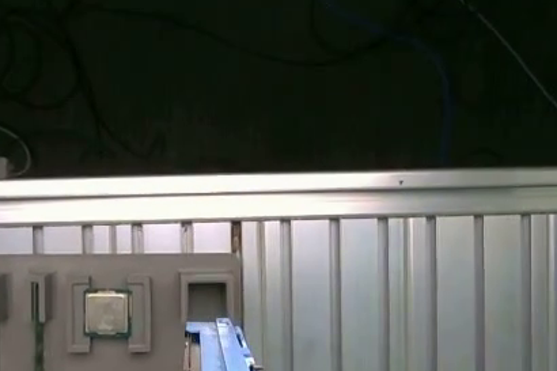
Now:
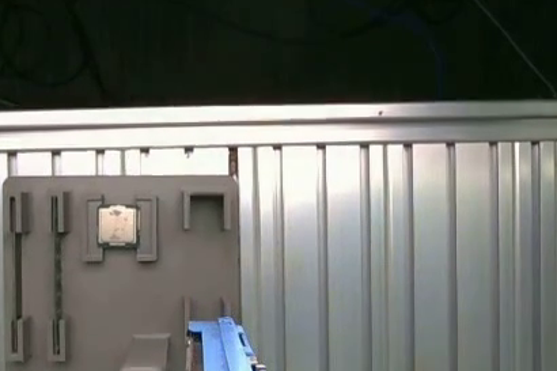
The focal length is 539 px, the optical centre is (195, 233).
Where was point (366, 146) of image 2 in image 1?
[384, 219]
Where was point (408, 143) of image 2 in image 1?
[431, 215]
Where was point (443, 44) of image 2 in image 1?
[450, 65]
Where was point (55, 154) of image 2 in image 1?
[36, 229]
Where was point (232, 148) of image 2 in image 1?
[235, 222]
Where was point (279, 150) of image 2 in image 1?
[287, 223]
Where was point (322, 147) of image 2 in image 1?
[336, 220]
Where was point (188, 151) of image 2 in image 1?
[185, 225]
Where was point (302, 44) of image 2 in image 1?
[304, 65]
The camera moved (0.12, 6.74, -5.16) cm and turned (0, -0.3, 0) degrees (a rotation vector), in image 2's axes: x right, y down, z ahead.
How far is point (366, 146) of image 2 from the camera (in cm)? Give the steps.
Match in image 1: (384, 219)
Lens distortion: small
Corrected for the turn = (384, 219) rotated by (0, 0.3, 0) degrees = (387, 219)
Shift in y = 219 - 146 = 73 px
Pixels from centre = 219 - 233 = -14 px
Depth = (focal length * move down - pixels from centre * move ahead) / shift = (539 * 6.74 - (-14) * (-5.16)) / 73 = (3632.86 - 72.24) / 73 = 3560.62 / 73 = 48.8 cm
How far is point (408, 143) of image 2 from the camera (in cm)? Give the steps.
Match in image 1: (431, 215)
Lens distortion: small
Corrected for the turn = (431, 215) rotated by (0, 0.3, 0) degrees = (434, 215)
Shift in y = 215 - 143 = 72 px
Pixels from centre = 215 - 233 = -18 px
Depth = (focal length * move down - pixels from centre * move ahead) / shift = (539 * 6.74 - (-18) * (-5.16)) / 72 = (3632.86 - 92.88) / 72 = 3539.98 / 72 = 49.2 cm
